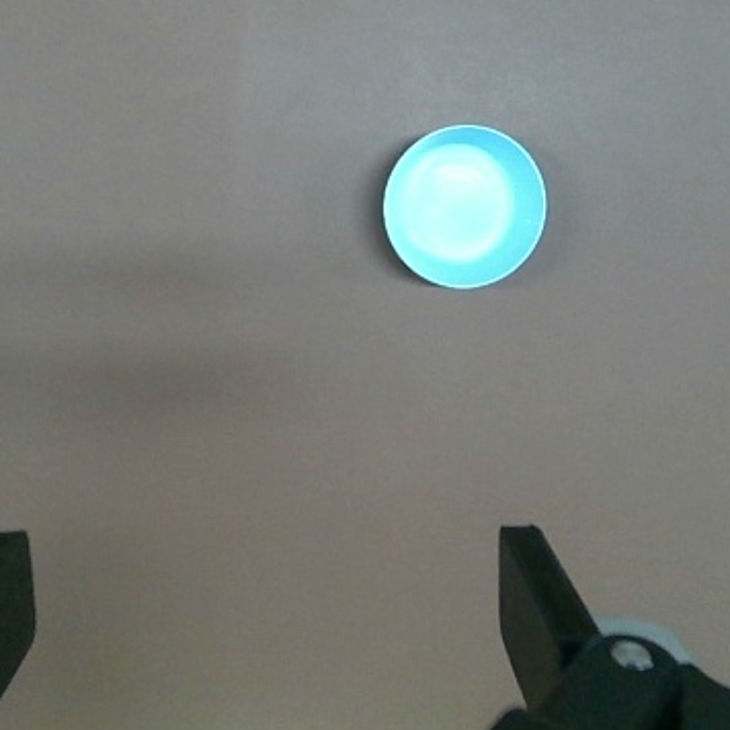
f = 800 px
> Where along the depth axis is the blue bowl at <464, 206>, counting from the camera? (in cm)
62.5 centimetres.
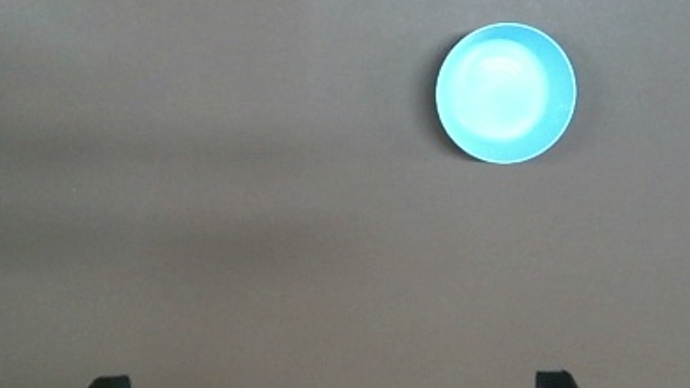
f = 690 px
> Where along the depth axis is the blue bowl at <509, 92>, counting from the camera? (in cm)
62.5 centimetres.
